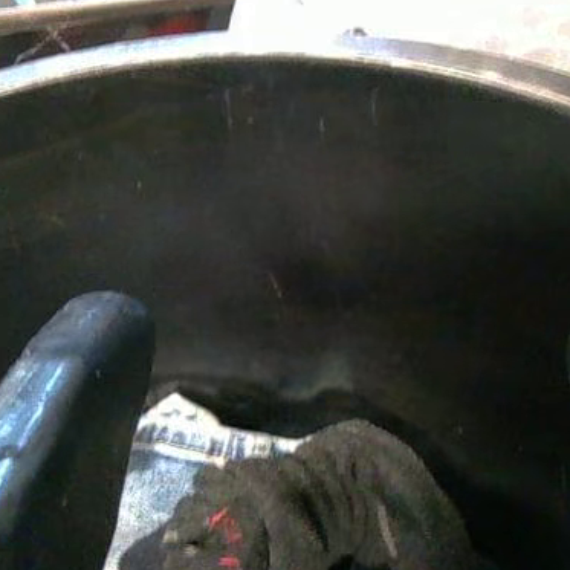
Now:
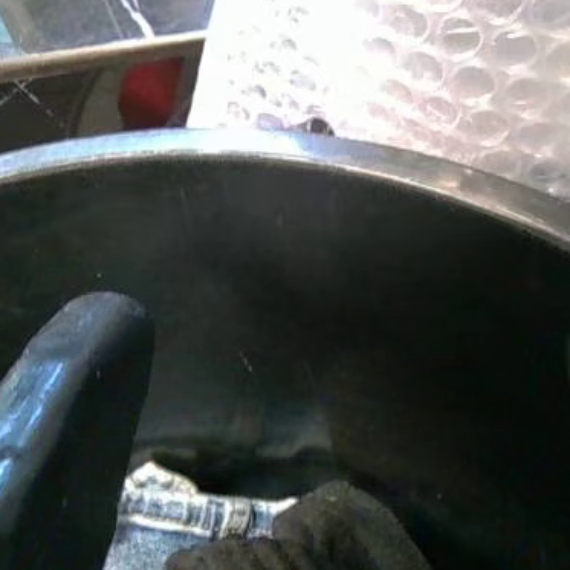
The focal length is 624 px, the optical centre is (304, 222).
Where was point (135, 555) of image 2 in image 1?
[159, 481]
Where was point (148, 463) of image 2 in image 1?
[174, 395]
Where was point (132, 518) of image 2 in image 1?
[155, 447]
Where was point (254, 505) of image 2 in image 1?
[274, 442]
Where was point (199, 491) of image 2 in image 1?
[221, 424]
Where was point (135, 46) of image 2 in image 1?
out of view
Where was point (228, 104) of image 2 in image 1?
[269, 16]
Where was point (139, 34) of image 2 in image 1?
out of view
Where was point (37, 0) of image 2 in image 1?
out of view
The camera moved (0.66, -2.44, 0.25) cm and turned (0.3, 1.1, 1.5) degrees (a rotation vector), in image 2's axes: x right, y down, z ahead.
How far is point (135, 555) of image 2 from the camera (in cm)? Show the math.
Same point in image 1: (159, 481)
Lens distortion: small
With the camera's turn undone = (159, 481) rotated by (-0.3, -1.1, -1.5) degrees = (153, 490)
Parallax in y = 490 - 555 = -65 px
Pixels from centre = 490 - 222 = 268 px
Depth = (focal length * move down - pixels from centre * move ahead) / parallax = (624 * (-2.44) - 268 * 0.25) / (-65) = (-1522.56 - 67) / (-65) = -1589.56 / (-65) = 24.5 cm
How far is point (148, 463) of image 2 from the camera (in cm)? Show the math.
Same point in image 1: (174, 395)
Lens distortion: small
With the camera's turn undone = (174, 395) rotated by (-0.3, -1.1, -1.5) degrees = (166, 403)
Parallax in y = 403 - 463 = -60 px
Pixels from centre = 403 - 222 = 181 px
Depth = (focal length * move down - pixels from centre * move ahead) / parallax = (624 * (-2.44) - 181 * 0.25) / (-60) = (-1522.56 - 45.25) / (-60) = -1567.81 / (-60) = 26.1 cm
